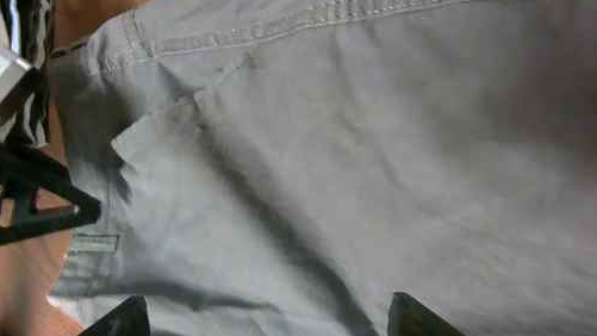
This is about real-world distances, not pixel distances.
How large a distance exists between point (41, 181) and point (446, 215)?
0.778 feet

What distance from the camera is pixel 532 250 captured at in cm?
17.0

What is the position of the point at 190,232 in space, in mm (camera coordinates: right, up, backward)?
(-74, -44, -257)

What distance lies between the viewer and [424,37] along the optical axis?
0.192 meters

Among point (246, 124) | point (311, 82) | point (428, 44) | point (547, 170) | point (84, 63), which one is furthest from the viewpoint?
point (84, 63)

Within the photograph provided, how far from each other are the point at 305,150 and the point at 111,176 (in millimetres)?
177

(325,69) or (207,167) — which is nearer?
(325,69)

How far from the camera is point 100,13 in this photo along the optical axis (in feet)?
1.069

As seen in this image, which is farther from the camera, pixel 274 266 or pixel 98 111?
pixel 98 111

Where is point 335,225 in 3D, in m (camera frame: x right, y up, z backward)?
(0.020, -0.031, -0.211)

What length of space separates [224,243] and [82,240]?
16.2 cm

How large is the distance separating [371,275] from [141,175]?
179 millimetres

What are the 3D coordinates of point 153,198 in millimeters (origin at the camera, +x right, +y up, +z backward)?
(-107, -22, -275)

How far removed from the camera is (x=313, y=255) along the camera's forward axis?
0.709 ft

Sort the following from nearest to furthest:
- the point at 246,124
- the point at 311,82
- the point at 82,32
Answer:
the point at 311,82 → the point at 246,124 → the point at 82,32

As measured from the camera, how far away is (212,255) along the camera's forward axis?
9.71 inches

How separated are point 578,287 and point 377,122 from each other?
109 mm

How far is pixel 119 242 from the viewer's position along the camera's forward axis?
295mm

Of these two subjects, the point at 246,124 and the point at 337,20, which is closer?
the point at 337,20

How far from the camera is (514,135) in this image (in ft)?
0.568

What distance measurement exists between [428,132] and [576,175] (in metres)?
0.059

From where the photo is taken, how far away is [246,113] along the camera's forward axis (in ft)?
0.772

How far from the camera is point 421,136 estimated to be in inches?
7.30
